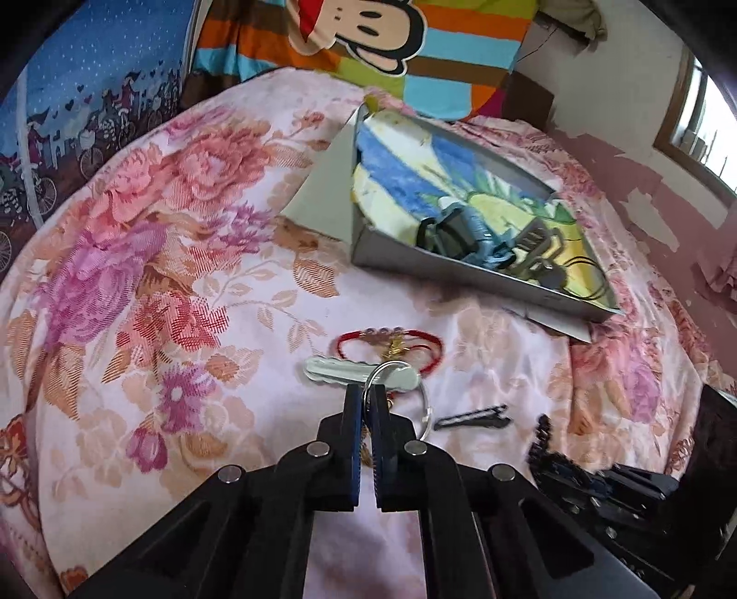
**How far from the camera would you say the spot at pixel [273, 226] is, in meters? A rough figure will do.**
~0.19 m

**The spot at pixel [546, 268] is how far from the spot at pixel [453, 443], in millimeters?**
~168 mm

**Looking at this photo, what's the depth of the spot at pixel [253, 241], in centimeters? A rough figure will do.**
~18 cm

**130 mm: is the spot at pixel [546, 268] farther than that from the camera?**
yes

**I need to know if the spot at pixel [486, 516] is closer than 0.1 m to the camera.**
yes

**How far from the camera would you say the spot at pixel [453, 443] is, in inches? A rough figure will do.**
~6 in

